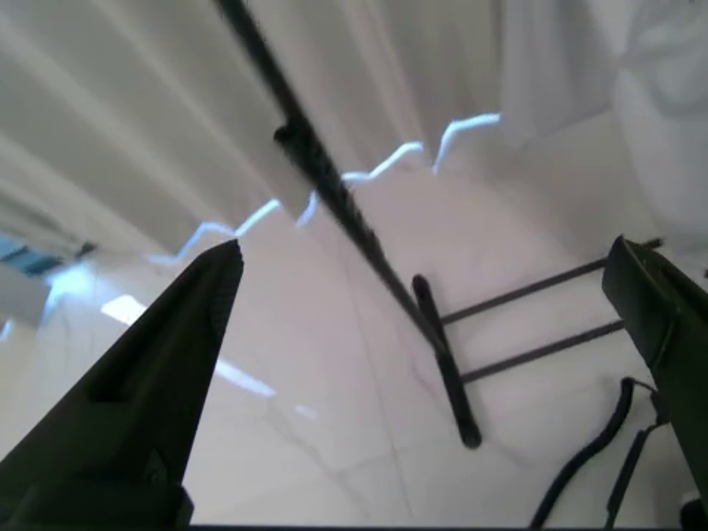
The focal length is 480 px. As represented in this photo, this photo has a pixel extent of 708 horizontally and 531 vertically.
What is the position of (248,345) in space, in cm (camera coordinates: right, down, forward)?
(-26.8, 20.7, 125.3)

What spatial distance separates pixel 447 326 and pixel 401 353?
4.76 inches

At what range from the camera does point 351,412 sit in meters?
1.08

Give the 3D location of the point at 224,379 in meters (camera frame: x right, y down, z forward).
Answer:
(-0.322, 0.288, 1.230)

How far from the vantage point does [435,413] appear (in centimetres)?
101.1

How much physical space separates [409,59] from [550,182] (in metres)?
0.45

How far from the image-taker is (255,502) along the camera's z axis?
106.1cm

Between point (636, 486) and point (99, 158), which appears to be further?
point (99, 158)

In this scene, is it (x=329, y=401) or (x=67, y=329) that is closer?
(x=329, y=401)

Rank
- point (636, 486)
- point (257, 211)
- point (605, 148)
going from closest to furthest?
point (636, 486), point (605, 148), point (257, 211)

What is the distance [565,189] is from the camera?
1137 mm

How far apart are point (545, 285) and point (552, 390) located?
0.762 ft

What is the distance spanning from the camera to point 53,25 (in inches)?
35.67

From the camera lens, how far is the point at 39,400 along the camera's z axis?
141.5 cm

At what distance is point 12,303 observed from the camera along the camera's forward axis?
4.935 feet

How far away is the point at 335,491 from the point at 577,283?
68.5 cm

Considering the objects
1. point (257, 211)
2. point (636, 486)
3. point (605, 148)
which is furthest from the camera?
point (257, 211)

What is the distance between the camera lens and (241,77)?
1.07 metres

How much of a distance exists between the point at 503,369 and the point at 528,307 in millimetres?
151

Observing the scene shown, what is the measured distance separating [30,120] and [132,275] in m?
0.57

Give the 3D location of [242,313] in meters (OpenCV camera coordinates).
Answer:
(-0.293, 0.128, 1.302)

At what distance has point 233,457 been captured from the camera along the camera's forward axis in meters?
1.13

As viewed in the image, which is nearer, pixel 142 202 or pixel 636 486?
pixel 636 486
